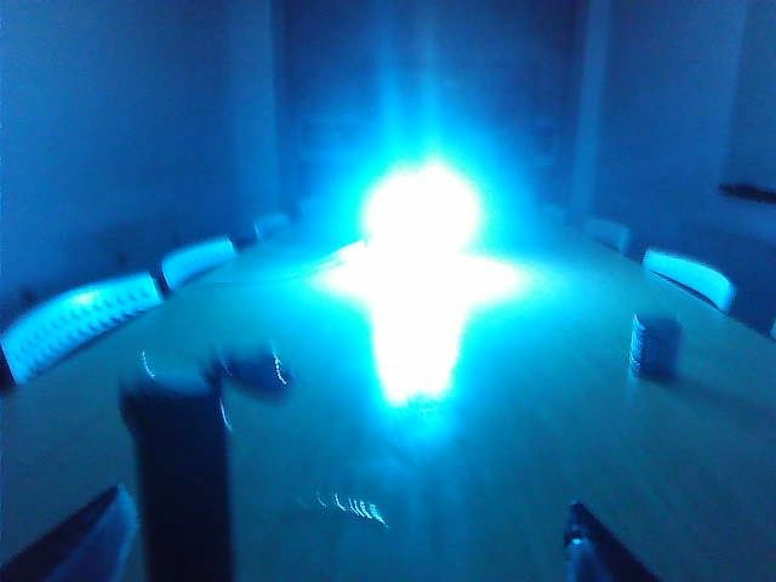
What's your best estimate of how long the small cylinder is? Roughly is fine. Tell me briefly.
I'd say 103 mm.
Depth reading at the small cylinder? Roughly is fine. Tell me briefly.
Approximately 883 mm.
What depth would a depth sensor at the camera report for the thermos cup? Roughly is fine. Tell me briefly.
Estimated at 387 mm.
